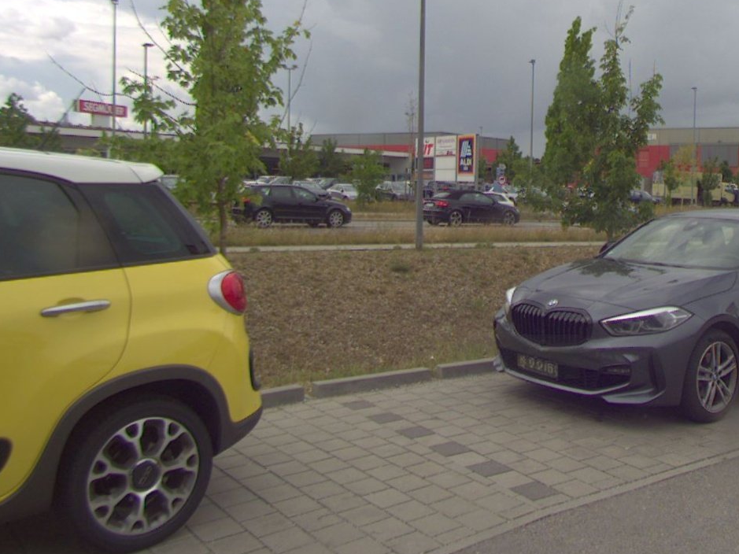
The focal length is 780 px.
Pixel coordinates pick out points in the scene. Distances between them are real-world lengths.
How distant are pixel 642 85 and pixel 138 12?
8.50 m

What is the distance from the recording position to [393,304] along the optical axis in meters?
14.4

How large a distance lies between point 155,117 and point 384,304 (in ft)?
21.0

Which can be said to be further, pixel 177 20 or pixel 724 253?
pixel 177 20

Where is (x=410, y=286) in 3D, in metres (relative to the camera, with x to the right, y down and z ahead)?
(0.81, 0.17, 15.09)

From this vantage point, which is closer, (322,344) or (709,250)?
(709,250)

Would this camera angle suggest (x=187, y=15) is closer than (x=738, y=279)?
No

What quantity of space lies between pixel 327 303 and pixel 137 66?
5.61 metres

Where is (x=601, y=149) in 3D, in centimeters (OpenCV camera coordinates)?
(397, -209, 1283)

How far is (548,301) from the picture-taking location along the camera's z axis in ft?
18.1

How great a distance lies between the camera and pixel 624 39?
13.2 metres

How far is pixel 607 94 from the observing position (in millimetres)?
12813

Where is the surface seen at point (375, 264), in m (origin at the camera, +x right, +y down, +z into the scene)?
(0.17, -0.24, 15.47)

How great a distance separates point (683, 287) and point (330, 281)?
9.88 m

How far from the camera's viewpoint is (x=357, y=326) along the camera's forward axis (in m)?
13.6

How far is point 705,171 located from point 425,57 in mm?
57692

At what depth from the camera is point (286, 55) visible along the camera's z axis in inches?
394

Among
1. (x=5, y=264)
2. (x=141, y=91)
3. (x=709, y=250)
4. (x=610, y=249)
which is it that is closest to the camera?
(x=5, y=264)

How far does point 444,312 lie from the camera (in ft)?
48.1

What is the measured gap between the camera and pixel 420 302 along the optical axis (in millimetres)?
14637

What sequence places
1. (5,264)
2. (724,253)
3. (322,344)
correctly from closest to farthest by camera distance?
1. (5,264)
2. (724,253)
3. (322,344)

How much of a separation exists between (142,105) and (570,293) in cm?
519

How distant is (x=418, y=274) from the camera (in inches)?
611
